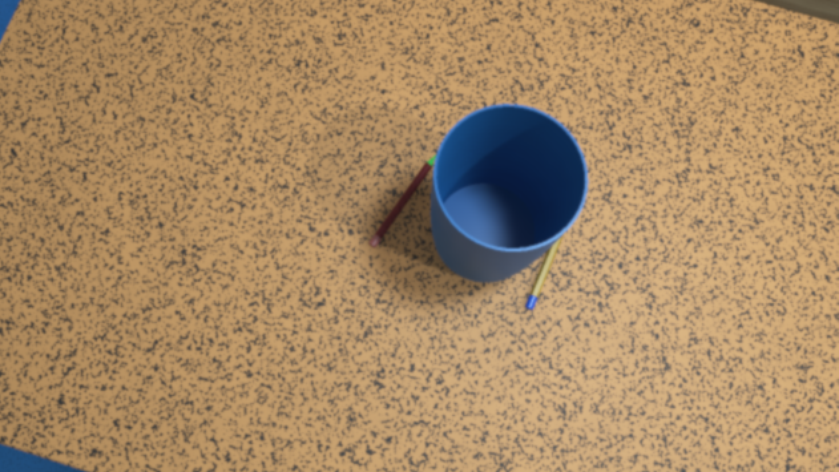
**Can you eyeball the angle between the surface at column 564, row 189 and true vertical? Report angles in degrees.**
1

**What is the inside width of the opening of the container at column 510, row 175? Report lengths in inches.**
4.8

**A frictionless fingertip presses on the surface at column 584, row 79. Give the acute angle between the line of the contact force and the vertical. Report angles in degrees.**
0

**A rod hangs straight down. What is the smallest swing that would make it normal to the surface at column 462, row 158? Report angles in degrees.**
88

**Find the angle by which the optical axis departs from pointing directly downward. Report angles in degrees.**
14

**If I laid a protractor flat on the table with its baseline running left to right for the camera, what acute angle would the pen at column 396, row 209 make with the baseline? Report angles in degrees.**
56

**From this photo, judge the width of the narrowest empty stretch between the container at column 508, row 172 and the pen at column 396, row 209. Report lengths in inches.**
1.2

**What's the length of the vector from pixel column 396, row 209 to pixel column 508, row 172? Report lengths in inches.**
4.9

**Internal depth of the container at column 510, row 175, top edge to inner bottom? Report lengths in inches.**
7.3

